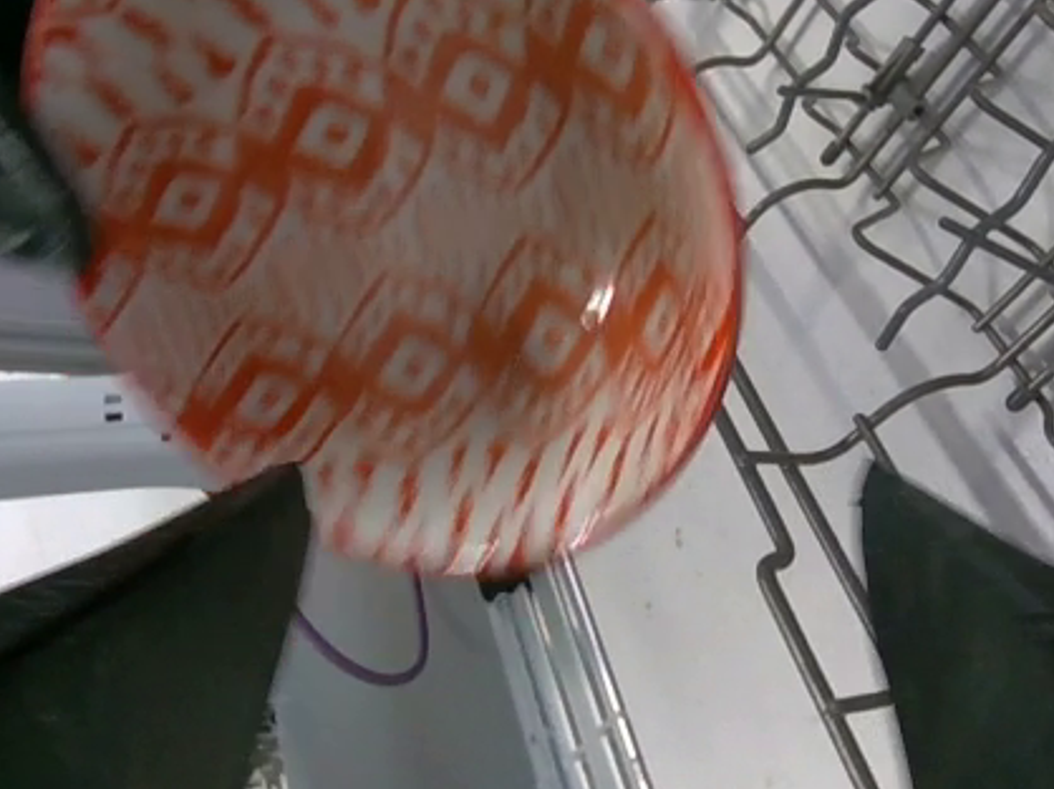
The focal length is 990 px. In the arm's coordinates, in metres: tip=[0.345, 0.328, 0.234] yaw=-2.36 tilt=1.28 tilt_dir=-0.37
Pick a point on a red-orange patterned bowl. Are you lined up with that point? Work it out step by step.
Red-orange patterned bowl: pixel (384, 142)
Spot straight below the gripper: (634, 490)
Offset right in the picture: about -0.029 m
Offset up in the picture: about 0.060 m
Picture right, in the arm's axes = (cos(yaw), sin(yaw)) = (cos(-2.36), sin(-2.36)) = (-0.710, -0.704)
Picture up, in the arm's axes = (-sin(yaw), cos(yaw)) = (0.704, -0.710)
Move = offset right * picture right + offset up * picture up = -0.029 * (-0.710, -0.704) + 0.060 * (0.704, -0.710) = (0.063, -0.022) m
Target = tip + move = (0.345, 0.328) + (0.063, -0.022) = (0.408, 0.306) m
Length of the move = sqrt(0.063^2 + (-0.022)^2) = 0.067 m
Lined up (within 0.02 m)? 0.067 >= 0.02, so no
